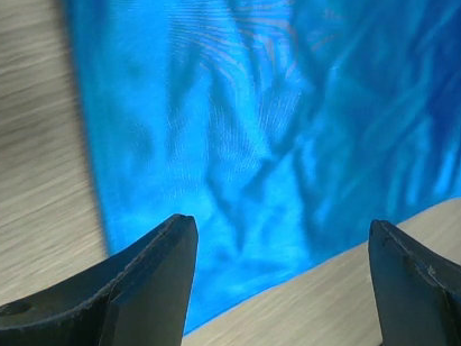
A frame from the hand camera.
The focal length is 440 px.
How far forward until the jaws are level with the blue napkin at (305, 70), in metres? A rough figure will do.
Looking down the gripper's axis, the fingertips are behind the blue napkin at (305, 70) by 0.12 m.
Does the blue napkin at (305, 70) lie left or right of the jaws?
From the hand's current position, the blue napkin at (305, 70) is to the right.
